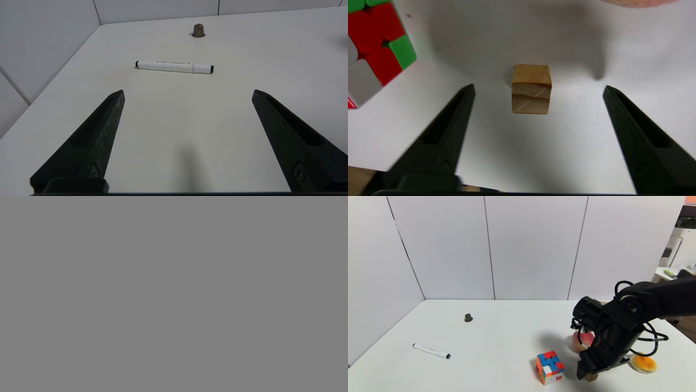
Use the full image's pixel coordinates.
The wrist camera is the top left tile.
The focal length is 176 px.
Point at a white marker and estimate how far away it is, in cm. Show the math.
Position in the image: (174, 67)
Edge pixels: (135, 64), (213, 69)
Span in the image = sqrt((213 - 135)^2 + (69 - 64)^2) = 78 px
True span ≈ 17.2 cm
Distance = focal length * true span / span in the image = 176 * 17.2 / 78 = 38.8 cm
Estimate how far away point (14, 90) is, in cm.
30.9
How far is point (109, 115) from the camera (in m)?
0.10
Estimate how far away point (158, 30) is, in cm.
55.8
